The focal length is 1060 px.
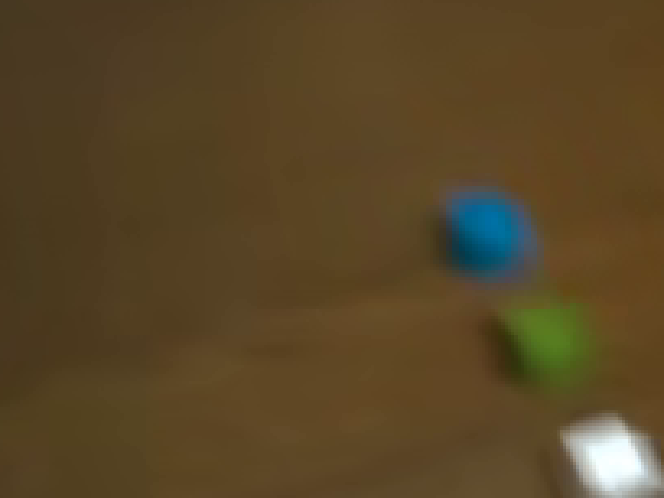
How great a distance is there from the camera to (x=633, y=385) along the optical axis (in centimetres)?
43.8

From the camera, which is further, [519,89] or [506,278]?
[519,89]

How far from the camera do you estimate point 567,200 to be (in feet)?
1.616

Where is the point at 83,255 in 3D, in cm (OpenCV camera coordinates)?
(-9.9, 0.3, 46.8)

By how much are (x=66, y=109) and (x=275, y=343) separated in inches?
5.96

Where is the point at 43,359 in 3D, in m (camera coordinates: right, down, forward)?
(-0.109, 0.044, 0.441)

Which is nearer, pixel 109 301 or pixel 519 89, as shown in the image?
pixel 109 301

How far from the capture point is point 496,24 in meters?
0.554

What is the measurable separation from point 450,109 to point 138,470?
0.226m

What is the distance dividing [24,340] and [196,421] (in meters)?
0.076

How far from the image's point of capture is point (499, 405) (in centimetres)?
43.1

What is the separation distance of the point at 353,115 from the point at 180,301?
126 millimetres

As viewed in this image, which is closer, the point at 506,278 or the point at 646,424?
the point at 646,424

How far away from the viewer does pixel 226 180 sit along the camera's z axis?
1.613 feet

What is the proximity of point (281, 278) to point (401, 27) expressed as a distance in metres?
0.162

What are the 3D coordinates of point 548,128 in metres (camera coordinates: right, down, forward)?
(0.108, -0.060, 0.517)

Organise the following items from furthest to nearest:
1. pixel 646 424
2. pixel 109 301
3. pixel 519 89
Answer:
pixel 519 89 > pixel 109 301 > pixel 646 424

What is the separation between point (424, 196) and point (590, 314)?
0.095 metres

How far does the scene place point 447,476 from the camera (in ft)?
1.353

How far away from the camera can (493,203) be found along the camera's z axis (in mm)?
461

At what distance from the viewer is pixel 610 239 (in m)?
0.481

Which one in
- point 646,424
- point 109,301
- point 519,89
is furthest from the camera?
point 519,89

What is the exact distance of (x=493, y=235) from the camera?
0.456m
